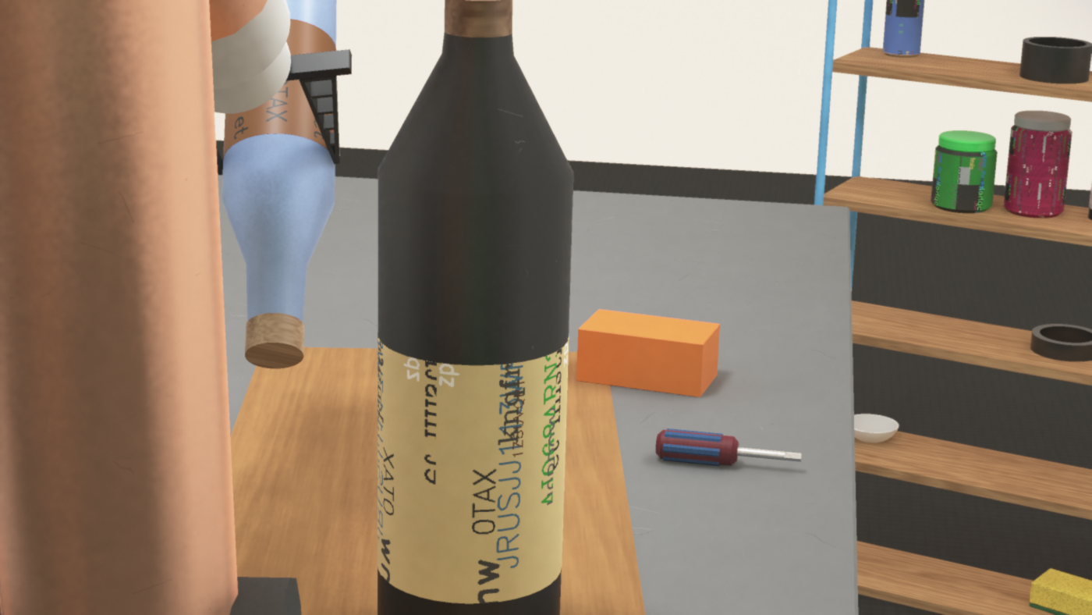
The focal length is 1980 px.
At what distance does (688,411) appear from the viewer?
127.4cm

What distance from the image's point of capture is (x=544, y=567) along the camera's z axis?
0.921m

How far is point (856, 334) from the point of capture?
9.290 ft

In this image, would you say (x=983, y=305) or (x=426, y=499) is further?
(x=983, y=305)

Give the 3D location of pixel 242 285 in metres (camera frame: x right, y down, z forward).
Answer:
(-0.232, -0.017, 1.516)

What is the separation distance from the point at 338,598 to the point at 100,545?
415 mm

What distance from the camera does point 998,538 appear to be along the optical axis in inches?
123.82

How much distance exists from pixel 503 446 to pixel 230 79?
0.222 m

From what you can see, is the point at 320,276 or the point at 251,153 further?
the point at 320,276

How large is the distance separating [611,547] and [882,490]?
2.323m

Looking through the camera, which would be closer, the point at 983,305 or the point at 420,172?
the point at 420,172

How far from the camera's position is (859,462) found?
2880mm

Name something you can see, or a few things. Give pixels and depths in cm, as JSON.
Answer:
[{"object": "block", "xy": [648, 353], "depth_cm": 130.1}, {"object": "bottle", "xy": [473, 336], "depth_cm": 86.8}]

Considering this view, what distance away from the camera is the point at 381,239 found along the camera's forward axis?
0.886m

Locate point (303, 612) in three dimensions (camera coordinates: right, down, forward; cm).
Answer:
(-12.1, 15.1, 98.3)

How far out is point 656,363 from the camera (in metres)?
1.301

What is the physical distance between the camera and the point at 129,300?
0.560 meters

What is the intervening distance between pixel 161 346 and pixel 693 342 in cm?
74.8
